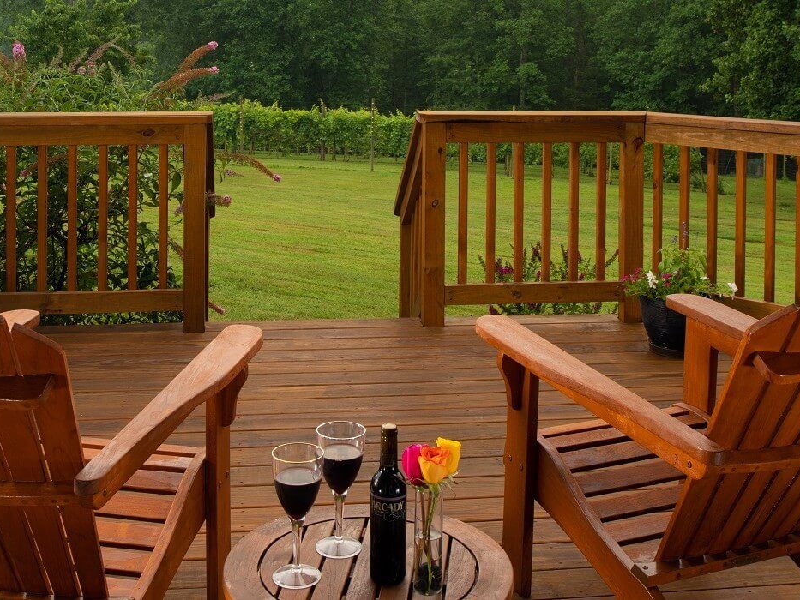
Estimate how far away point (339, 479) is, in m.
2.06
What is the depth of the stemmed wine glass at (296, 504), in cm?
200.6
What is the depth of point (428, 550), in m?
1.98
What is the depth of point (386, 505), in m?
1.98
